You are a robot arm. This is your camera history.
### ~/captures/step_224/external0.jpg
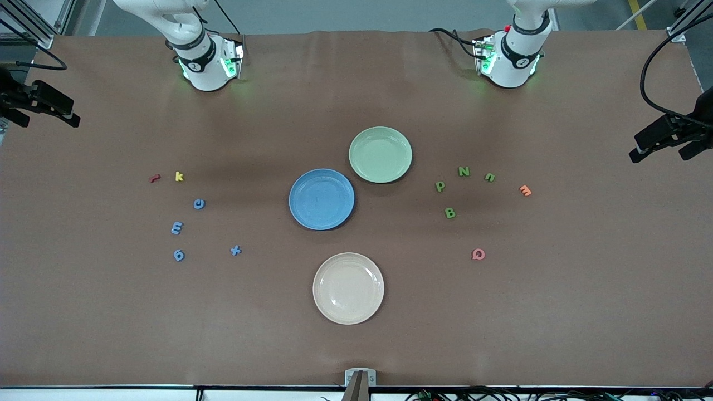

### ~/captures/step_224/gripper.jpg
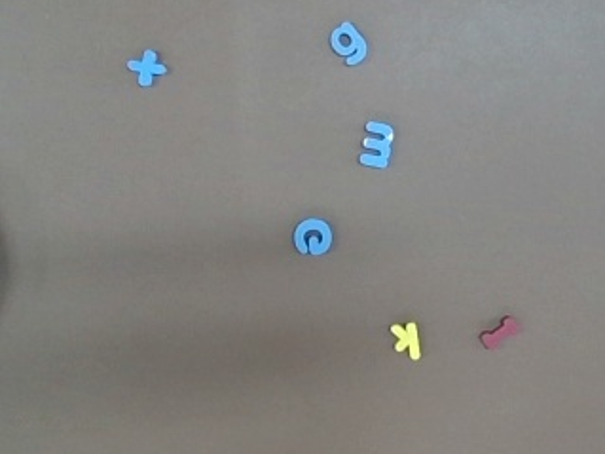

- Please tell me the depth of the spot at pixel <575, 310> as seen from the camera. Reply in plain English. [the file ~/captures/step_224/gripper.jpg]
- From where the picture was taken, the spot at pixel <575, 310> is about 624 mm away.
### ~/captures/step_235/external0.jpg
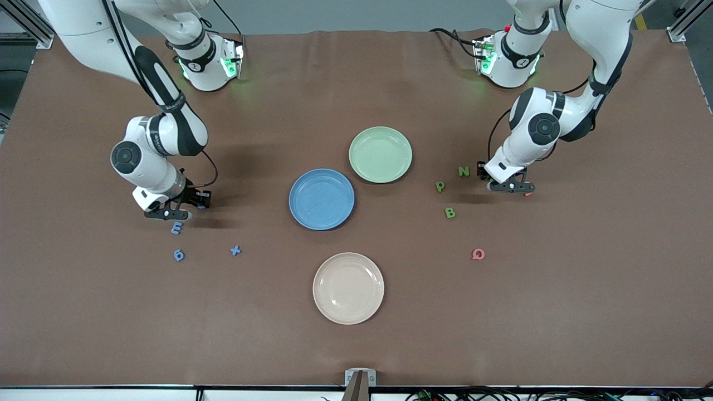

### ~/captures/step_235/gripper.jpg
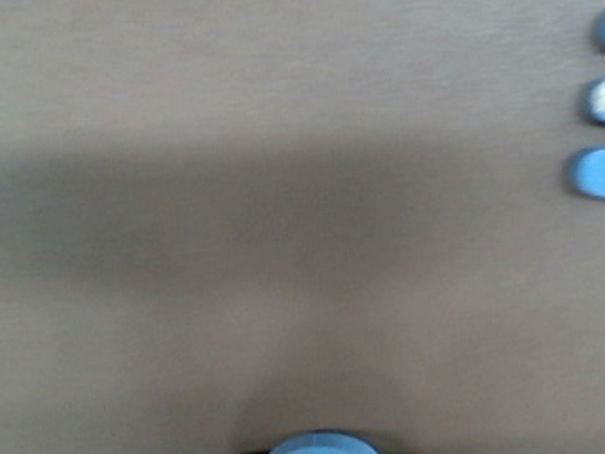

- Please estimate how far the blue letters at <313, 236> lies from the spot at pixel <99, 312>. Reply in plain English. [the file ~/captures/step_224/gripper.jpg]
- The distance from the blue letters at <313, 236> to the spot at pixel <99, 312> is 204 mm.
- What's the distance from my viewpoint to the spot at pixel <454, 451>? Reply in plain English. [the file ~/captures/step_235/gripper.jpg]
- Measured from the camera, the spot at pixel <454, 451> is 153 mm away.
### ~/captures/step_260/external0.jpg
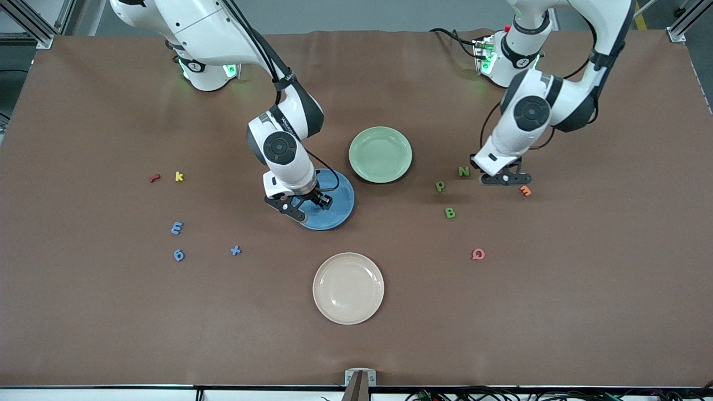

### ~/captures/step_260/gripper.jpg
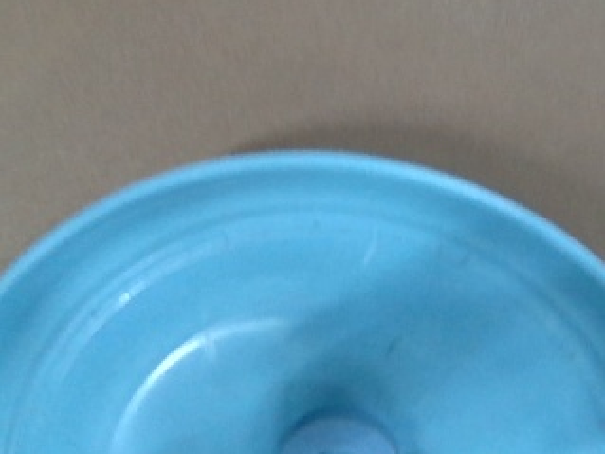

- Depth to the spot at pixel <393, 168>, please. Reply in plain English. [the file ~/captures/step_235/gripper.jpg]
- Relative to the camera, the spot at pixel <393, 168> sits at a depth of 145 mm.
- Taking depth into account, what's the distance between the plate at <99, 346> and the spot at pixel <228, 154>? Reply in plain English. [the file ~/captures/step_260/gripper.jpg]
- The segment joining the plate at <99, 346> and the spot at pixel <228, 154> has a length of 58 mm.
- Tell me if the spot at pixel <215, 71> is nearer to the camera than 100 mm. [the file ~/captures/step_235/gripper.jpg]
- Nope
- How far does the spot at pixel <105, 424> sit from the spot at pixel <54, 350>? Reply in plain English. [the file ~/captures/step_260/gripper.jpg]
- Straight-line distance, the spot at pixel <54, 350> to the spot at pixel <105, 424>: 24 mm.
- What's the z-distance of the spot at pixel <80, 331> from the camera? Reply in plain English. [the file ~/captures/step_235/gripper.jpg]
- Seen from the camera, the spot at pixel <80, 331> lies at a depth of 158 mm.
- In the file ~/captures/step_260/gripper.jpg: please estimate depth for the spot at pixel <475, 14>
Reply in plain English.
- In camera coordinates, the spot at pixel <475, 14> has a depth of 174 mm.
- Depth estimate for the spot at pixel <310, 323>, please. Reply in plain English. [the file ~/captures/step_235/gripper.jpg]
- Relative to the camera, the spot at pixel <310, 323> sits at a depth of 152 mm.
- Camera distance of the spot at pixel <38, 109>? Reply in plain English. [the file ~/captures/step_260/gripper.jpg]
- The spot at pixel <38, 109> has a depth from the camera of 193 mm.
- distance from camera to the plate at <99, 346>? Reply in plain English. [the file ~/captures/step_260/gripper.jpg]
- The camera sees the plate at <99, 346> at a depth of 187 mm.
